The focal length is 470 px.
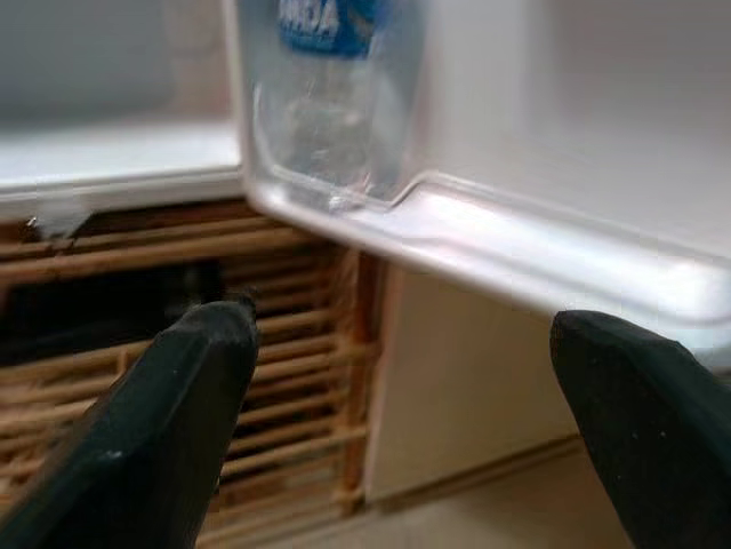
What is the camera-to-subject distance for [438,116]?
0.941 ft

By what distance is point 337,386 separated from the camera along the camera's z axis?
0.667 m

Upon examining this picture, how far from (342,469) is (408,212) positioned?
0.613 m

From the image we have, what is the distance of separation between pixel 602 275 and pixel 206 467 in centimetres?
22.8

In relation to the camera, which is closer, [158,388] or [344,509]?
[158,388]

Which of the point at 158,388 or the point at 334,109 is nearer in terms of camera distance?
the point at 158,388

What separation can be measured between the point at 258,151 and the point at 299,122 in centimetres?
3.3

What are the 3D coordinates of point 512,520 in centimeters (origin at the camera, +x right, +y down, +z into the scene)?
(25.7, 44.5, 83.5)

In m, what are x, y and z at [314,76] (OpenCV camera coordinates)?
(-0.031, -0.113, 0.266)

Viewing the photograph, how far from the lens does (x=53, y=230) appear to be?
39.3 centimetres

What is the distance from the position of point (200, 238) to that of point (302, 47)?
0.749 feet

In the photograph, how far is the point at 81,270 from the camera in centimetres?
39.4

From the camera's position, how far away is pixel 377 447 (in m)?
0.698

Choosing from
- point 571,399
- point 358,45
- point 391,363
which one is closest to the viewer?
point 571,399

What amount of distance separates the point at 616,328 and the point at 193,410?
70 millimetres

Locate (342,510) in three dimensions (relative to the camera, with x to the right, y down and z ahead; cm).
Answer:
(-5.0, 43.2, 84.6)

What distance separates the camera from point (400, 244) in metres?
0.285

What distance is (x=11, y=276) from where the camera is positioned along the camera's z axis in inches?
15.14

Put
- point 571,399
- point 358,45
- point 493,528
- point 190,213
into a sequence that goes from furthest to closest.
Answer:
1. point 493,528
2. point 190,213
3. point 358,45
4. point 571,399

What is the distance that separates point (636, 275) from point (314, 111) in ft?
0.658

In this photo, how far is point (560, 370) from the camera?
97 millimetres

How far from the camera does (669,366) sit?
0.067 metres

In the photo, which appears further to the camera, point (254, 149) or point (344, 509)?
point (344, 509)
